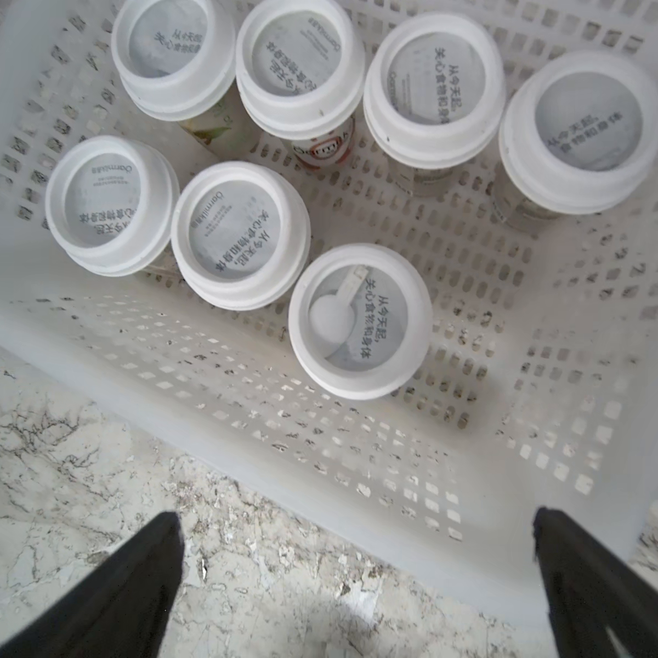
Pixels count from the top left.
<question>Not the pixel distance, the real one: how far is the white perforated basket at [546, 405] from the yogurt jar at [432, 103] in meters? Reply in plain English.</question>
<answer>The vector from the white perforated basket at [546, 405] to the yogurt jar at [432, 103] has a length of 0.15 m.</answer>
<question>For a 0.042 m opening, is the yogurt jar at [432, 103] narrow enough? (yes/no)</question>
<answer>no</answer>
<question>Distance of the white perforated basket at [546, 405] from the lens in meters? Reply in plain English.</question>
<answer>The white perforated basket at [546, 405] has a depth from the camera of 0.19 m.</answer>
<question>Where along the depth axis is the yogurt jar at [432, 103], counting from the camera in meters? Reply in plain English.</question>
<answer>The estimated depth of the yogurt jar at [432, 103] from the camera is 0.18 m.</answer>
